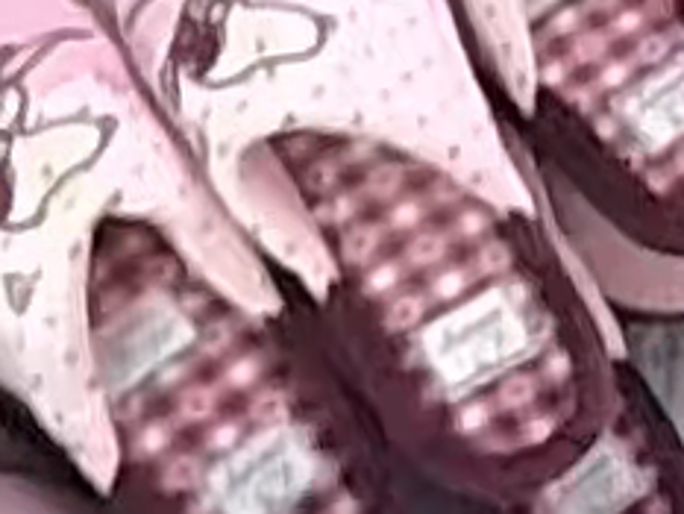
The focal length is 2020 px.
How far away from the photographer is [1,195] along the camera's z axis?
608mm

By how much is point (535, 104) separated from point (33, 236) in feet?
0.570

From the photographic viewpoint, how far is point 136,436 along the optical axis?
63.6 cm

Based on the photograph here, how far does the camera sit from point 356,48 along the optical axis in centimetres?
62.0

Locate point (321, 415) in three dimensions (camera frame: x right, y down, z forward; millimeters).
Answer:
(-6, 49, 640)

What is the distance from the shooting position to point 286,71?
0.608m

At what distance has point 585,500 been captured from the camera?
722 millimetres

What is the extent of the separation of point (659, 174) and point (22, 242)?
0.672ft

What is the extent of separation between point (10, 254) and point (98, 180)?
0.035m

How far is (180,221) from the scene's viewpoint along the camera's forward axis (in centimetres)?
60.4

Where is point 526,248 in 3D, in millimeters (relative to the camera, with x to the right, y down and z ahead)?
(59, -3, 641)

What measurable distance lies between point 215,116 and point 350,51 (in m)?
0.048

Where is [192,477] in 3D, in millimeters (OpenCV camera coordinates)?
(-45, 67, 634)

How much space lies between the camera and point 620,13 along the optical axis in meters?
0.684

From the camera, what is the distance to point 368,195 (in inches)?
25.46

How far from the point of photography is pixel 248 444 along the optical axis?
636mm
